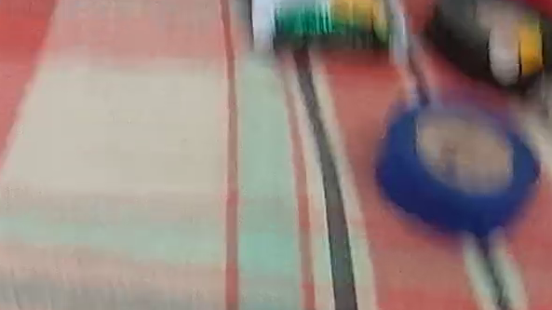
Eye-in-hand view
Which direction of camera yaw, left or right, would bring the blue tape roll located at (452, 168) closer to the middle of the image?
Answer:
right
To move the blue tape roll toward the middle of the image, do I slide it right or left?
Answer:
left
